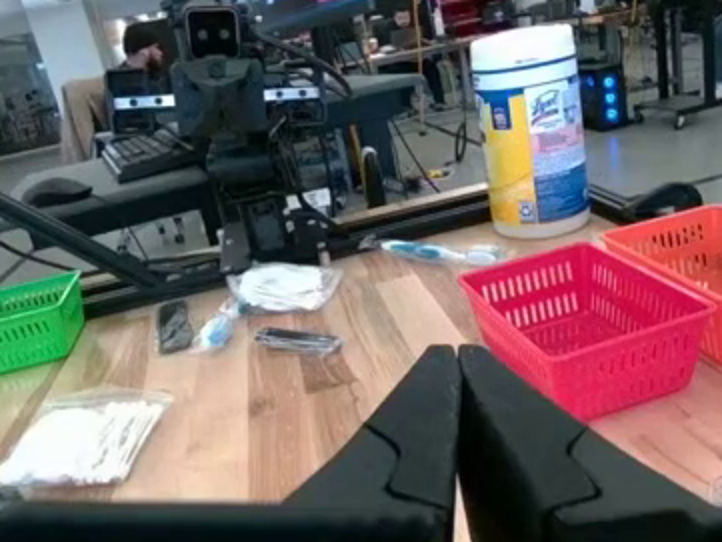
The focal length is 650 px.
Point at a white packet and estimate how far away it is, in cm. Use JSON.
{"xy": [77, 449], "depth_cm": 43.8}
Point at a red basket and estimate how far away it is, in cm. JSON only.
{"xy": [591, 327], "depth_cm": 49.8}
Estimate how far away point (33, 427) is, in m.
0.473
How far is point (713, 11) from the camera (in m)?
4.412
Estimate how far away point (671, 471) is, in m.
0.342
